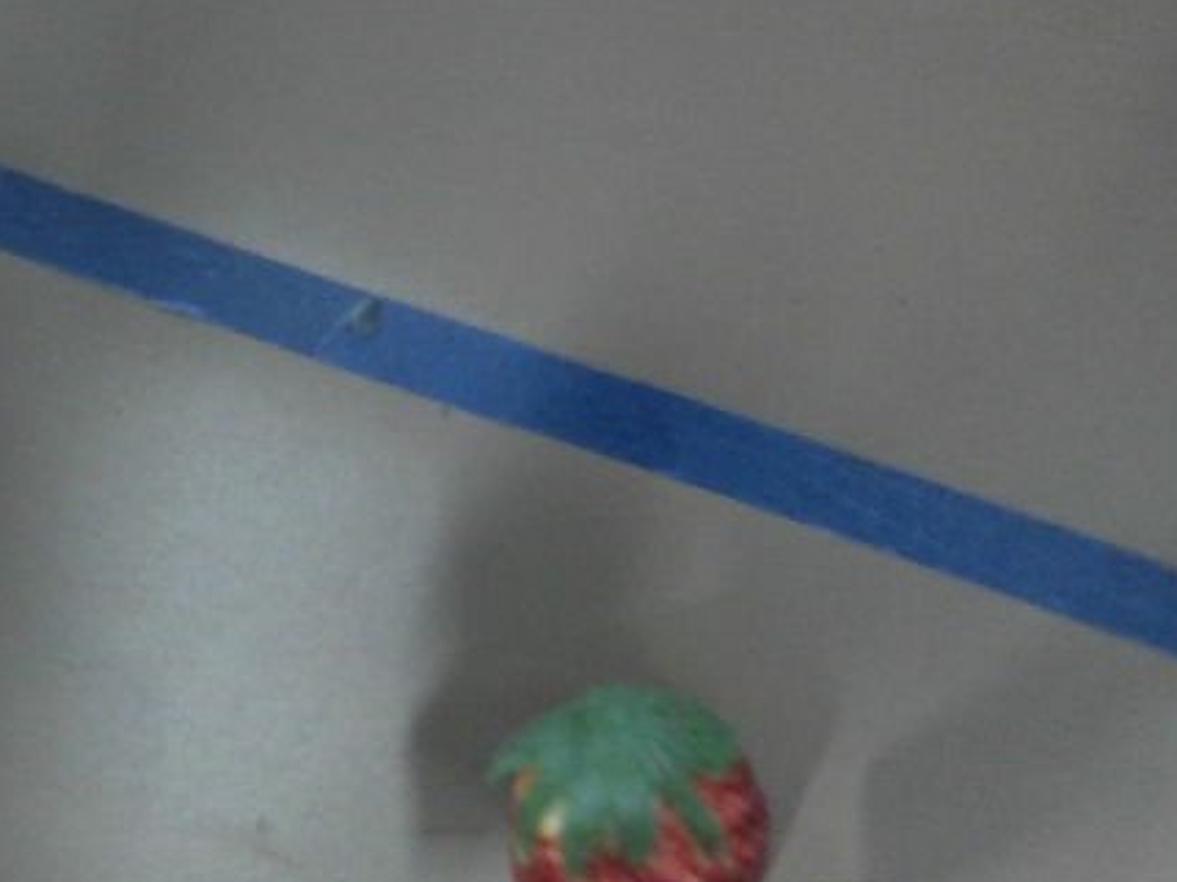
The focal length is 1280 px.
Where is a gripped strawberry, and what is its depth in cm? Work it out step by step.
Location: (635, 800)
Edge pixels: (514, 857), (762, 802)
Apparent span = sqrt((762 - 514)^2 + (857 - 802)^2) = 254 px
Physical span ≈ 2.9 cm
Depth = focal length * physical span / apparent span = 1280 * 2.9 / 254 = 14.6 cm
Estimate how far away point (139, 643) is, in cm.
16.6
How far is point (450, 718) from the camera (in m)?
0.163
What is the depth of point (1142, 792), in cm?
15.5
